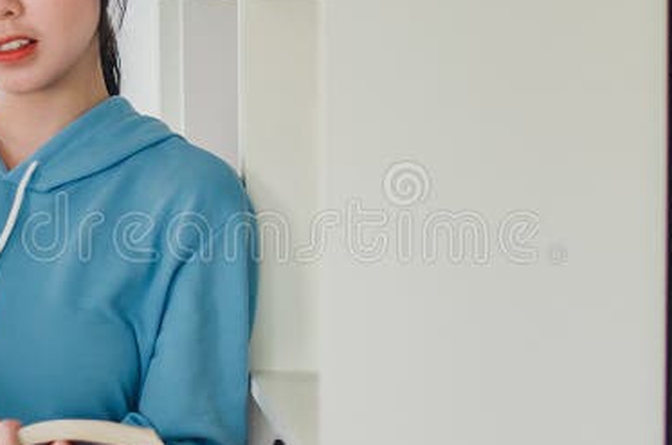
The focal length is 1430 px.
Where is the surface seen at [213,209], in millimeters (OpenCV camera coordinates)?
(-101, -10, 1179)

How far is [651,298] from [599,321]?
4cm

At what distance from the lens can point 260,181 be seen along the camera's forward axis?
126cm

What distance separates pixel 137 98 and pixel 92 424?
166cm

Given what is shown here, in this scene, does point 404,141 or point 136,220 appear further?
point 136,220

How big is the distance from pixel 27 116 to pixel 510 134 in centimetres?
45

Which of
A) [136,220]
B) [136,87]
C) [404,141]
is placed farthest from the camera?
[136,87]

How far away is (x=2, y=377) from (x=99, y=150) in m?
0.20

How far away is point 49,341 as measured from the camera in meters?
1.14

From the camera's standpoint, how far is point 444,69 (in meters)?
1.00

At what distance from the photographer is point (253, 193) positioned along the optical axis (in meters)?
1.26

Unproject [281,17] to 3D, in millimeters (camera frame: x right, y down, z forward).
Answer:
(-49, -186, 1297)

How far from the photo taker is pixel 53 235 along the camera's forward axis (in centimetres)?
117

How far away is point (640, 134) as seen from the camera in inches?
39.8

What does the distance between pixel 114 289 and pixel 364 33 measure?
1.04ft

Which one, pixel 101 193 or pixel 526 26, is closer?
pixel 526 26

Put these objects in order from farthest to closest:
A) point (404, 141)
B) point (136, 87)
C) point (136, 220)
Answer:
1. point (136, 87)
2. point (136, 220)
3. point (404, 141)

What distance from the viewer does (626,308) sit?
1.02m

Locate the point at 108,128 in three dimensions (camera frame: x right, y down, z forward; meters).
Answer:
(-0.19, -0.08, 1.21)

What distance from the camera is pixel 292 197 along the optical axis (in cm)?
125

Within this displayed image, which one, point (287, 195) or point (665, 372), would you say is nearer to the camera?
point (665, 372)

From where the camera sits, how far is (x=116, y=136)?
1.21 meters

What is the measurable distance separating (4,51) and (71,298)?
213 mm
